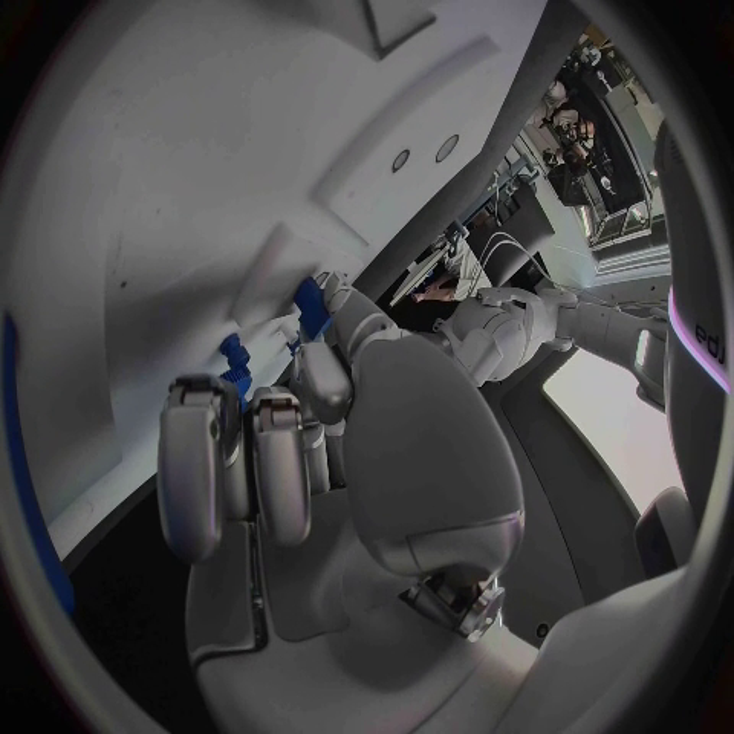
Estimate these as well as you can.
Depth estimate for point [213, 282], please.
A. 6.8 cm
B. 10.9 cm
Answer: A
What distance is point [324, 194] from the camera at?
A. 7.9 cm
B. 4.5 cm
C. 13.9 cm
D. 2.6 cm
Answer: A
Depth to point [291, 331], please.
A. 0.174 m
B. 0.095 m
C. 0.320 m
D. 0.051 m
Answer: A
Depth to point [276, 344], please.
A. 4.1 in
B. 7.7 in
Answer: B
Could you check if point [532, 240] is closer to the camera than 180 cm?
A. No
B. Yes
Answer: B
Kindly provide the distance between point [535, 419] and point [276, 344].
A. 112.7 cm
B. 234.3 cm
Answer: B
